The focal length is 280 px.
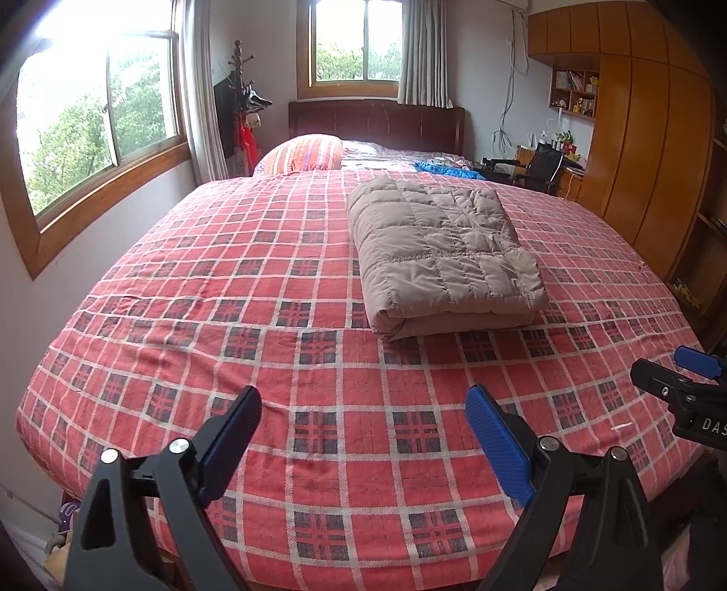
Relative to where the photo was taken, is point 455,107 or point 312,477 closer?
point 312,477

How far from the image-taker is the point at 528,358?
290 millimetres

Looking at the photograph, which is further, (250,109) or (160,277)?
(250,109)

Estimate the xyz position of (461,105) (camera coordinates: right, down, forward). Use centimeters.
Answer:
(98.8, -199.9, 207.2)

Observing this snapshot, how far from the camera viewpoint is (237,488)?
0.609 ft

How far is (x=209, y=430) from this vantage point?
0.247ft

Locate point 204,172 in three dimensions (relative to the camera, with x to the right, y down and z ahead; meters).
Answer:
(-1.089, -0.944, 1.550)

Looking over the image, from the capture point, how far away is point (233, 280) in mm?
390

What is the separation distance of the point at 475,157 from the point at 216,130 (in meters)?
2.424

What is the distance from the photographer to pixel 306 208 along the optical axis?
58.6 cm

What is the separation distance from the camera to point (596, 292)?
38.5cm

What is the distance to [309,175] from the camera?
2.619ft

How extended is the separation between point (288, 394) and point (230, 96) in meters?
2.363

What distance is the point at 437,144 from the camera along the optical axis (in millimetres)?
2302

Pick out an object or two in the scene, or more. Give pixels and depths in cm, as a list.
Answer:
- red plaid bed (255, 291): 37.2 cm
- dark headboard (377, 125): 221.6 cm
- striped pillow (302, 155): 137.8 cm
- blue cloth (448, 169): 172.0 cm

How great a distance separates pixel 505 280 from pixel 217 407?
0.332m

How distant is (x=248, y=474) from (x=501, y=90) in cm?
324.5

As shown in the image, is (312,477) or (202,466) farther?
(312,477)
